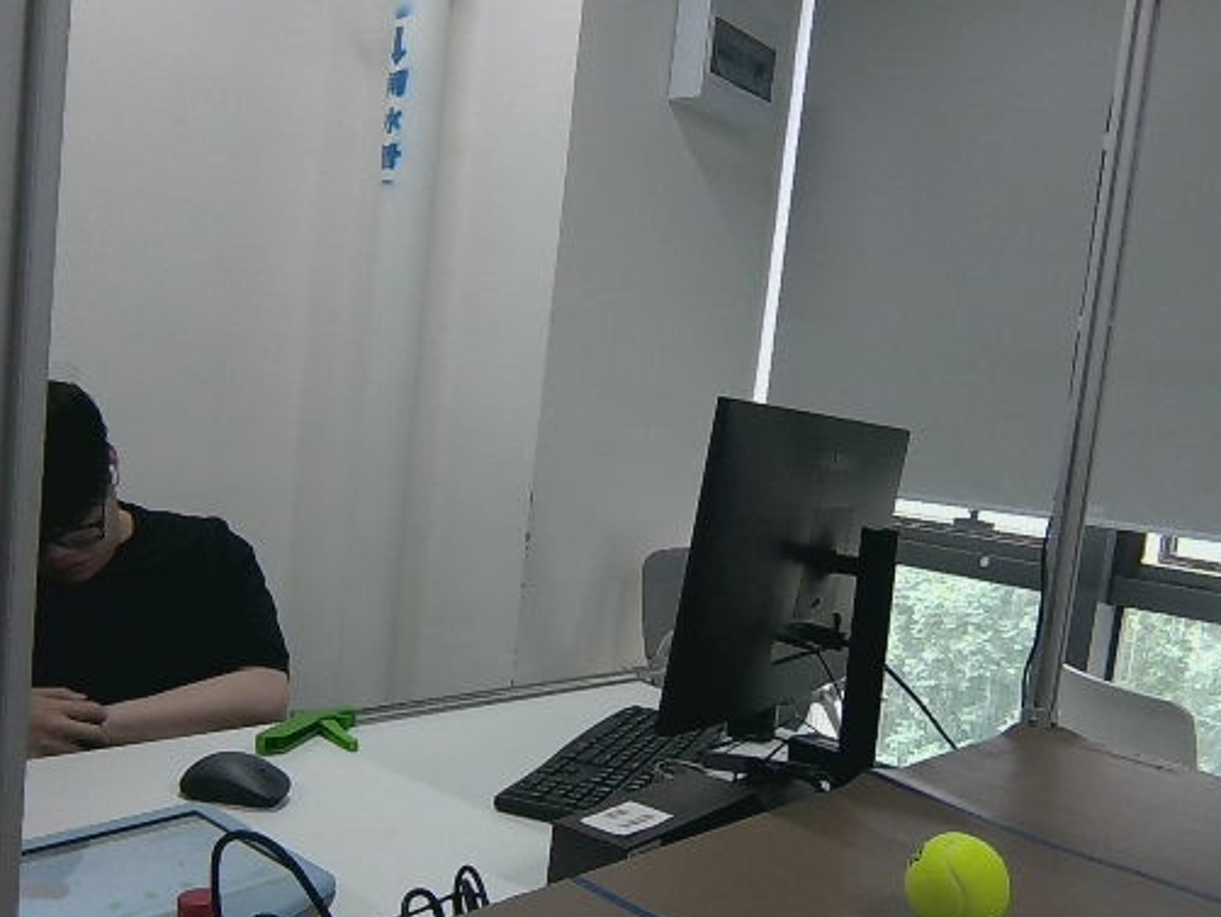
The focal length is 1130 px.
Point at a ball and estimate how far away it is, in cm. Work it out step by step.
Location: (954, 879)
Opposite edges: (906, 885), (1008, 885)
Size in the image = 1008 - 906 = 102 px
Actual size ≈ 6.6 cm
Depth = focal length × actual size / size in the image = 1130 × 6.6 / 102 = 73.1 cm
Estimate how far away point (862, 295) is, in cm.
283.1
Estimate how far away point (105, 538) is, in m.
1.456
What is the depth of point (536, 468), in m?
2.410
